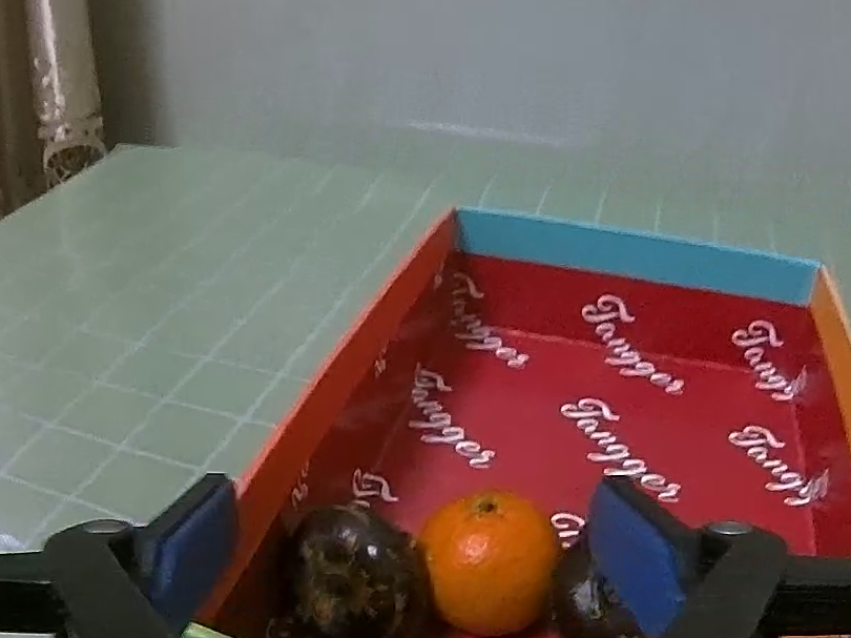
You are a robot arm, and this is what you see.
Which sits closer to the frame's left border: the orange near (490, 549) or the dark fruit near (355, 577)?
=> the dark fruit
Sweeping your eyes right to left across the picture, which one do you see second, the orange near (490, 549) or the dark fruit near (355, 577)?
=> the dark fruit
